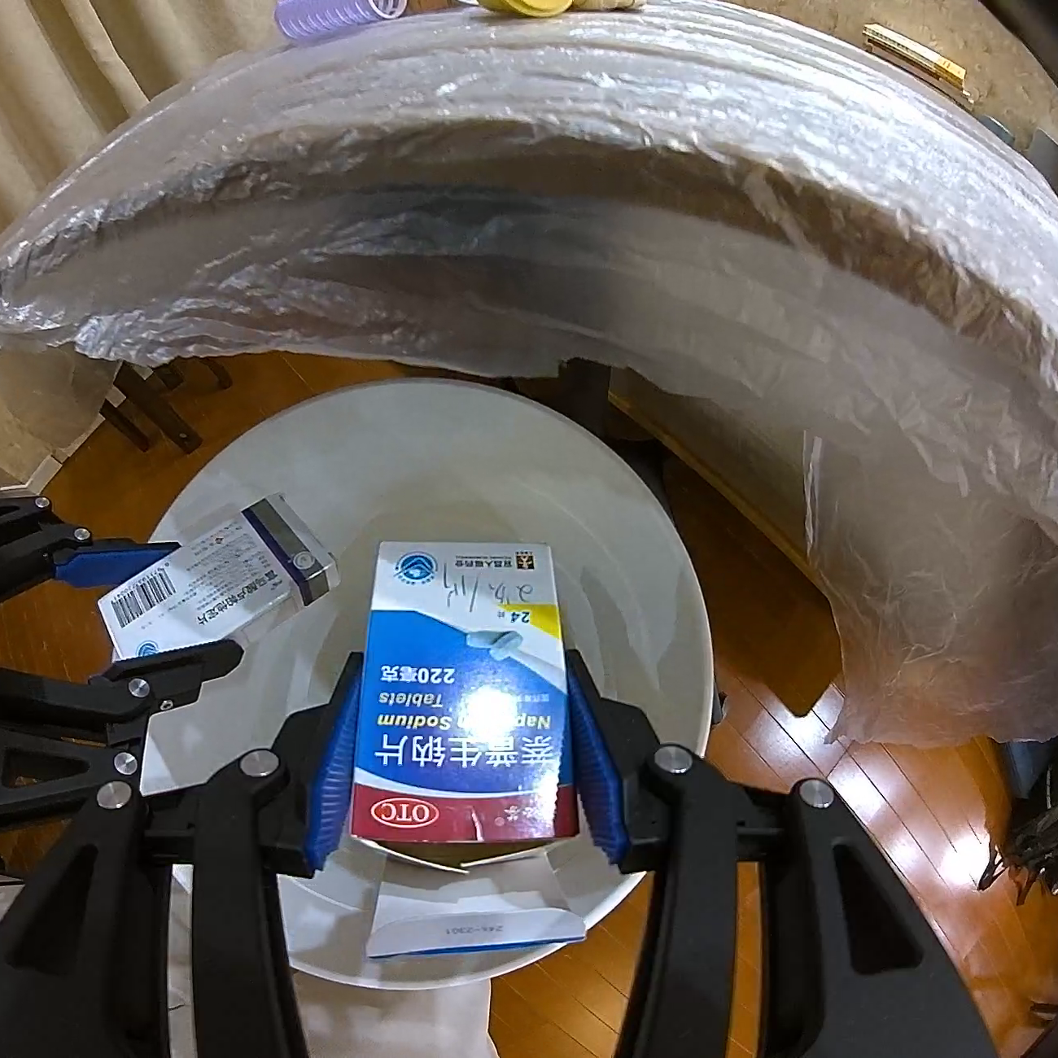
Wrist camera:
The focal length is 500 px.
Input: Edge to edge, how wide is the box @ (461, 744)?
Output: 41 mm
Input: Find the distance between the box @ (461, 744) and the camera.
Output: 90 mm
